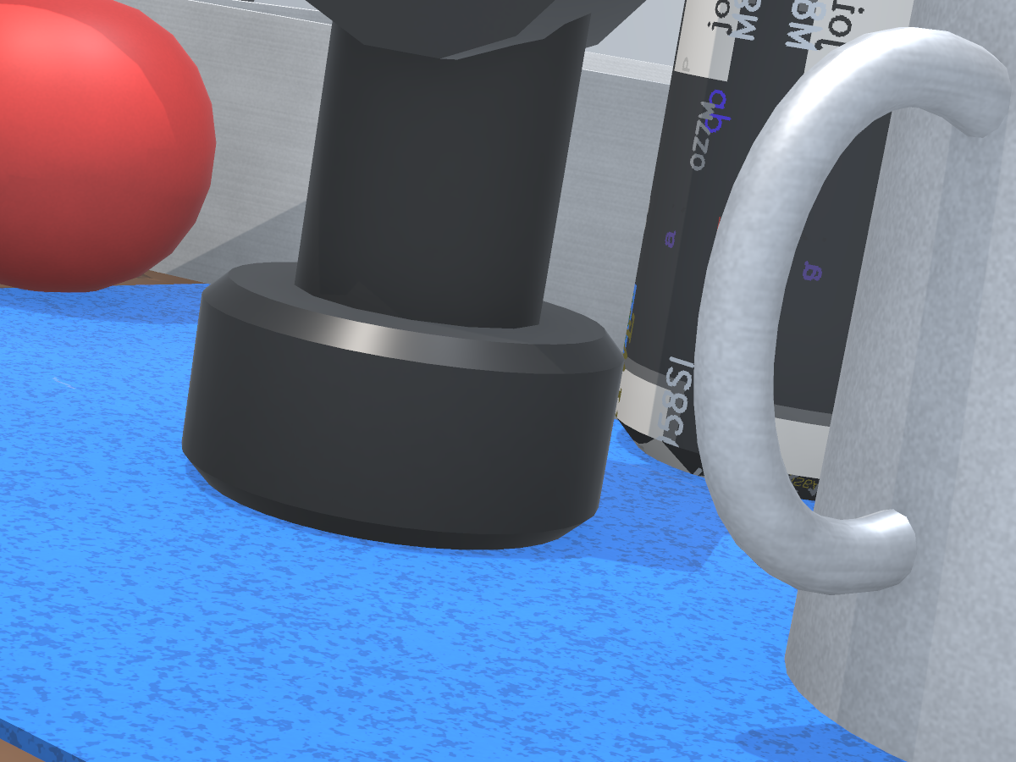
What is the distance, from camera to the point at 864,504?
0.271 m

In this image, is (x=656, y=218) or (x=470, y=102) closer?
(x=470, y=102)

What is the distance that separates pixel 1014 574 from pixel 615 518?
0.401 feet

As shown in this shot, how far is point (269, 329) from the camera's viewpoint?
32.2cm

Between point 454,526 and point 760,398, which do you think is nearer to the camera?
point 760,398

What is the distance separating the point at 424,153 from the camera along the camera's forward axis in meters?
0.325

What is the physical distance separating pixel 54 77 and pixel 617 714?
25.5 centimetres

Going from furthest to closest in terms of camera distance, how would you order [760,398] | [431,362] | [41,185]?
[41,185]
[431,362]
[760,398]

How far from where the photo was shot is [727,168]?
0.398m

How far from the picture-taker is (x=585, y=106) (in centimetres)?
50.6

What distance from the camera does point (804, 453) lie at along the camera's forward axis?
0.399 m

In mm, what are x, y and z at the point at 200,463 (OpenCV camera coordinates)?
(-52, 14, 337)

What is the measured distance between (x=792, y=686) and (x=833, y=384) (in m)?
0.121

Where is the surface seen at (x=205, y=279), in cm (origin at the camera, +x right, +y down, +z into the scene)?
(-8.3, -2.8, 55.2)

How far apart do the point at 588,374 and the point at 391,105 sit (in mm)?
55

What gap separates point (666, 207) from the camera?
0.413 metres

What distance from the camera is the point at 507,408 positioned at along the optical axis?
12.66 inches
